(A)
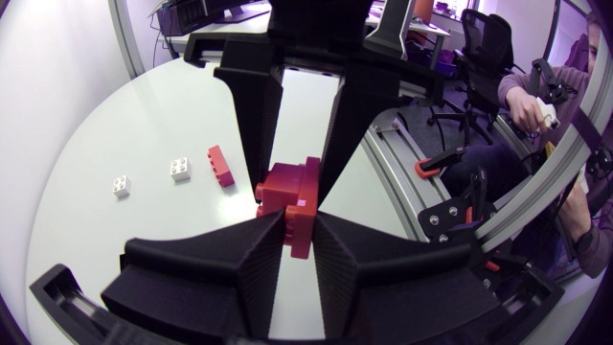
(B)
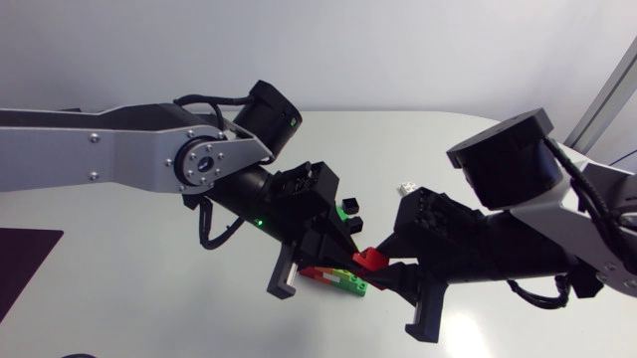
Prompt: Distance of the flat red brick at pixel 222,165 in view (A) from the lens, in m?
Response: 0.31

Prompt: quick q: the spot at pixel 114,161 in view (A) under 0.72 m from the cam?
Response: Yes

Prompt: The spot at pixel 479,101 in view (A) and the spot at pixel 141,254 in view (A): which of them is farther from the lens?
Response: spot at pixel 479,101 in view (A)

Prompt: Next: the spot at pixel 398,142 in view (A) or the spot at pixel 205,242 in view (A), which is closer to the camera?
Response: spot at pixel 205,242 in view (A)

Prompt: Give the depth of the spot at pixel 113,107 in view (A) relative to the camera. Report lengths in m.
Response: 0.51

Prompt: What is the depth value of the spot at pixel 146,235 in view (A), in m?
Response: 0.26

